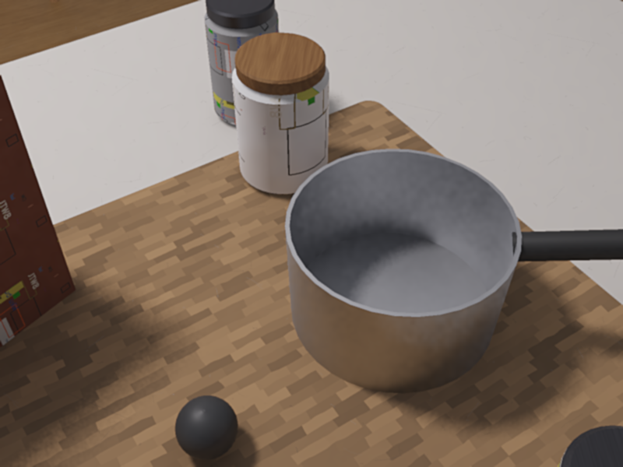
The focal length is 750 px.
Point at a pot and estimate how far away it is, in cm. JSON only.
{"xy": [410, 263], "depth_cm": 64.2}
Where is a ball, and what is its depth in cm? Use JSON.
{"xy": [206, 427], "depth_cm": 49.3}
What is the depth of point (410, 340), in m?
0.507
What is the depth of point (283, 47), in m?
0.651
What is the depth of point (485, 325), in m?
0.533
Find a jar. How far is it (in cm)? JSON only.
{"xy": [281, 110], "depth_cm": 63.1}
